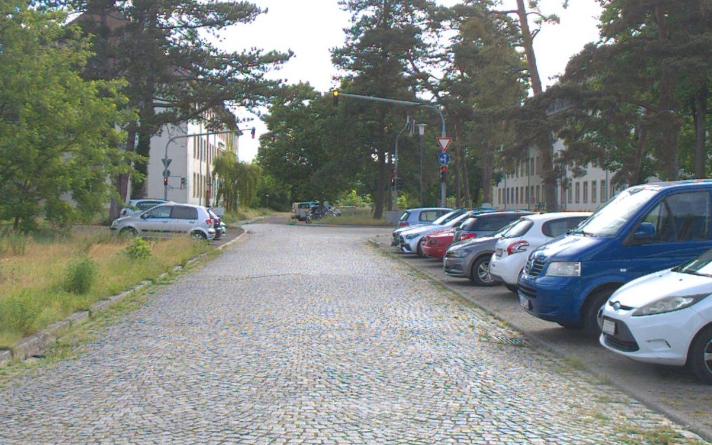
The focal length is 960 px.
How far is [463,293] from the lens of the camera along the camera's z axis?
18.1m

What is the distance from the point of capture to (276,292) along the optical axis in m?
16.7

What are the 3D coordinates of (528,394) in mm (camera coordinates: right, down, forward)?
(1499, 1430, 8400)

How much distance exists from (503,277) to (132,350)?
28.3 feet

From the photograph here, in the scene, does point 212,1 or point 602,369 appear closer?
point 602,369

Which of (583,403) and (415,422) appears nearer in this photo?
(415,422)

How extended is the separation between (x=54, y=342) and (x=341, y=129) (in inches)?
2604

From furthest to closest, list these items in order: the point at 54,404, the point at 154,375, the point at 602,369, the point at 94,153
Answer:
1. the point at 94,153
2. the point at 602,369
3. the point at 154,375
4. the point at 54,404

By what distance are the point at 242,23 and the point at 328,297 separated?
4326 centimetres

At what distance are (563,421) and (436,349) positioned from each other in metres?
3.38

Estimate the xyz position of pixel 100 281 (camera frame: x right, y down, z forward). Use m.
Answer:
(-4.38, 0.97, 16.31)

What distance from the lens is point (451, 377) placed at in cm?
901

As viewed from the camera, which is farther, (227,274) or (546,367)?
(227,274)

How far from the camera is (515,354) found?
10.8 m

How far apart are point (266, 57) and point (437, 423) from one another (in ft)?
159

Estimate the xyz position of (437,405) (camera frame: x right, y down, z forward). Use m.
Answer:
(0.65, 1.40, 7.73)

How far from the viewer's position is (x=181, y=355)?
388 inches

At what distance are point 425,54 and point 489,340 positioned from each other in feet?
211

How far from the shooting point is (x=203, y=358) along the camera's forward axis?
9.60 meters

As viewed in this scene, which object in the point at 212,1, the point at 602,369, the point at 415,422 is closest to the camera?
the point at 415,422

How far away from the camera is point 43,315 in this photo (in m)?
11.8

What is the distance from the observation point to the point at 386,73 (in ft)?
247

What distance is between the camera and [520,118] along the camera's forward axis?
120 ft
